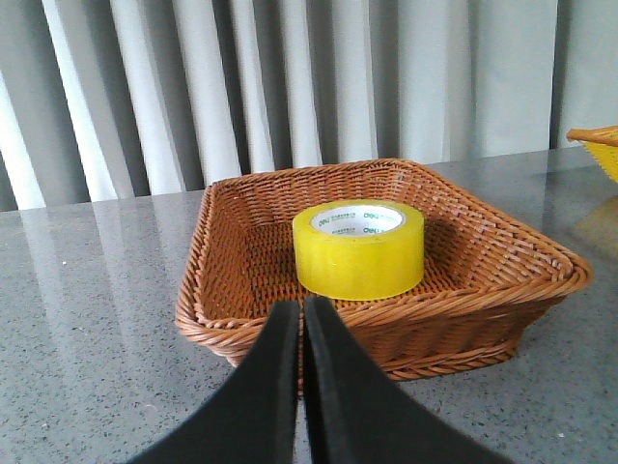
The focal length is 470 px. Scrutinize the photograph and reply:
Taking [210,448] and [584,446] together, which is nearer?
[210,448]

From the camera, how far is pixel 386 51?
749mm

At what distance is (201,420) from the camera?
0.07 metres

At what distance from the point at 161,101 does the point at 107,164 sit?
130mm

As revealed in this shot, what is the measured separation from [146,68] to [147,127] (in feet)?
0.29

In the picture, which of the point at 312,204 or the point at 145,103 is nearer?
the point at 312,204

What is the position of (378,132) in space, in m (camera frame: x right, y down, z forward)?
(0.113, -0.128, 0.784)

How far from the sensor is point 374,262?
356mm

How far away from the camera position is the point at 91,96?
700 mm

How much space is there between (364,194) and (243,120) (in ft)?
0.97

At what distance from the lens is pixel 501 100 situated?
790 millimetres

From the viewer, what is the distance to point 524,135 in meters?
0.82

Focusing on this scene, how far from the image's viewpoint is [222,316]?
314 mm

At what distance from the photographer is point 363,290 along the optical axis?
364 mm

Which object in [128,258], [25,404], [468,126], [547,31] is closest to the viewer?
[25,404]

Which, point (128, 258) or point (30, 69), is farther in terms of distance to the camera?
point (30, 69)

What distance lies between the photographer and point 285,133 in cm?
78.4

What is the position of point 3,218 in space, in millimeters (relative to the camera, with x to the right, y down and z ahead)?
(-451, 13, 704)

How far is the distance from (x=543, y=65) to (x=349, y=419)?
0.82 meters

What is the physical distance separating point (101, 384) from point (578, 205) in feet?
1.74

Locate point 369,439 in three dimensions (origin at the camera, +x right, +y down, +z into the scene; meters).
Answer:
(0.008, 0.030, 0.062)

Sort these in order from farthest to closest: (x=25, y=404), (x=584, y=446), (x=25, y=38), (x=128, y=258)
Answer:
(x=25, y=38)
(x=128, y=258)
(x=25, y=404)
(x=584, y=446)

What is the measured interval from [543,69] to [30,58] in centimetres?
77.4
